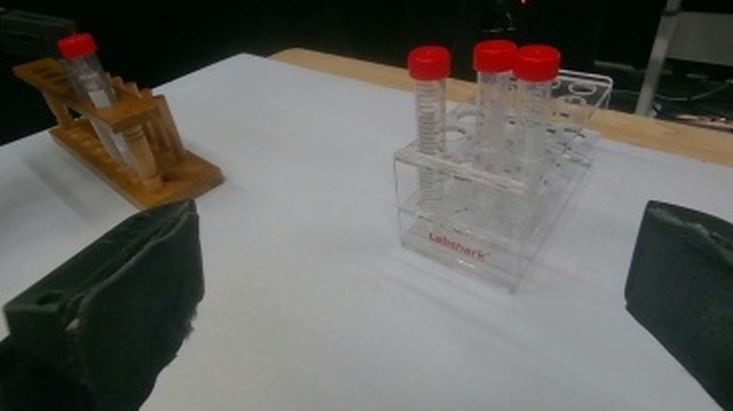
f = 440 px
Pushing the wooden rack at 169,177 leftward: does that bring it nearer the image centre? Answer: no
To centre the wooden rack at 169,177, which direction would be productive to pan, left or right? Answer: left
